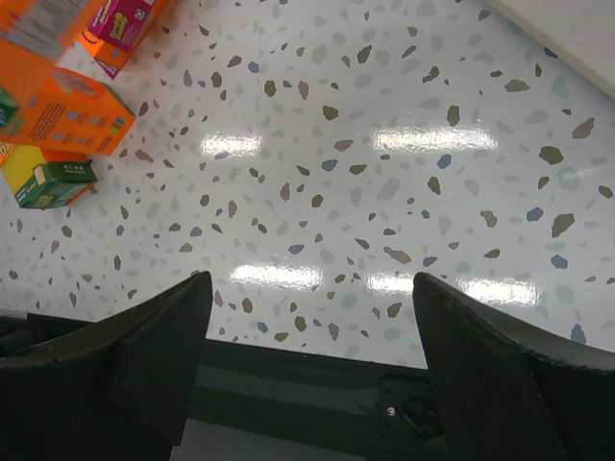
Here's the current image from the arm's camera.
Estimate how much forward motion is left before the fingertips draw even with the magenta pack. A rough figure will do.
14 in
For the magenta pack, what's the left/right correction for the gripper? A rough figure will do.
Left 8 in
